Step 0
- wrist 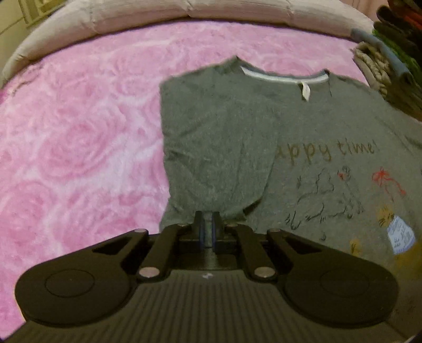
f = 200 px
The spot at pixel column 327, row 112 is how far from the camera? 23.3cm
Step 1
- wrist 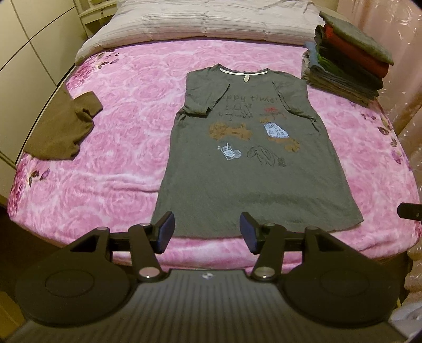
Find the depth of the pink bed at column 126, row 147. 51.4cm
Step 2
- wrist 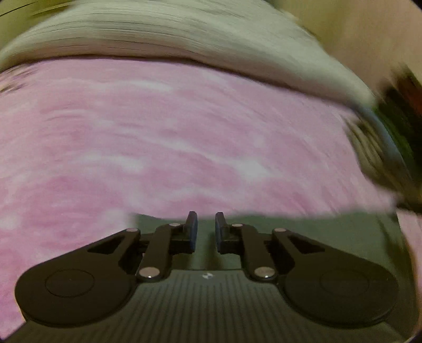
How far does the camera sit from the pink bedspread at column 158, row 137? 25.9cm
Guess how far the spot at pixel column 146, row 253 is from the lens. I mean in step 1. 7.5cm
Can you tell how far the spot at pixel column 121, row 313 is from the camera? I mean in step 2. 4.1cm
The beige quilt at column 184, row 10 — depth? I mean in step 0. 36.3cm
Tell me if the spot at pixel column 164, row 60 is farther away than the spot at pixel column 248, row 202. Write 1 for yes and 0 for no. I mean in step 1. 1
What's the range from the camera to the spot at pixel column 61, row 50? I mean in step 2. 32.7cm
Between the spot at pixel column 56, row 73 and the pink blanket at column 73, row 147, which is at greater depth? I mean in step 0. The spot at pixel column 56, row 73
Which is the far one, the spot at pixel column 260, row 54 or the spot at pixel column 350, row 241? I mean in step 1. The spot at pixel column 260, row 54
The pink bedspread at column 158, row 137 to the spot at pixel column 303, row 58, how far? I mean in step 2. 53.5cm
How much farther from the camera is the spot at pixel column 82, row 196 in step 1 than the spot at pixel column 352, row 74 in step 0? 13.6cm
